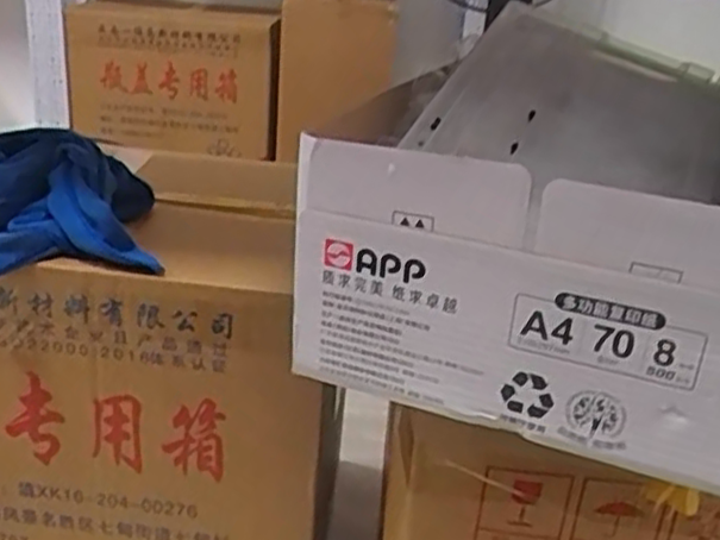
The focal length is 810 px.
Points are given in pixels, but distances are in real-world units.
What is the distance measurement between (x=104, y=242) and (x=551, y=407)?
0.43 m

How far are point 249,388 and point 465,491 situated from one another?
0.782 ft

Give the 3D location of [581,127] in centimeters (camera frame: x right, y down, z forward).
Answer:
(17.9, -11.5, 66.7)

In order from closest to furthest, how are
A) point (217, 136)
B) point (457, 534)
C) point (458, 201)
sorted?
point (458, 201)
point (457, 534)
point (217, 136)

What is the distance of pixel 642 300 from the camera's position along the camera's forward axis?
0.47 metres

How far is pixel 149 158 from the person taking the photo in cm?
108.3

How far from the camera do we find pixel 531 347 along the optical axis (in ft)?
1.66

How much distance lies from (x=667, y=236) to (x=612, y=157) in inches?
8.46

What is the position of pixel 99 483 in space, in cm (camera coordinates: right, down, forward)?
(-26.6, 21.8, 81.6)

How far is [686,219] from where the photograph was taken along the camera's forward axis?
44.1 cm

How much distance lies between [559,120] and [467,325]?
0.24 m

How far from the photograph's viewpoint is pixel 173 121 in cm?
241.3

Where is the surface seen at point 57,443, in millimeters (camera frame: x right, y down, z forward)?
(-302, 173, 797)

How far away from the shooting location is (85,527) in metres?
0.84

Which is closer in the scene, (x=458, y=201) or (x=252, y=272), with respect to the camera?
(x=458, y=201)

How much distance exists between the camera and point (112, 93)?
7.989ft

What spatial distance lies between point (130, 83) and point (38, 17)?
0.32 meters

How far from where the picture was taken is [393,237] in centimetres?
51.9

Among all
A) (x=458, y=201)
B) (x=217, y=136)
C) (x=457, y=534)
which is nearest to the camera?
(x=458, y=201)

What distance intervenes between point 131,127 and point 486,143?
2.04 metres

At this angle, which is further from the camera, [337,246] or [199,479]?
[199,479]

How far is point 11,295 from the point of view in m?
0.74

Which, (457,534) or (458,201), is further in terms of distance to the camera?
(457,534)
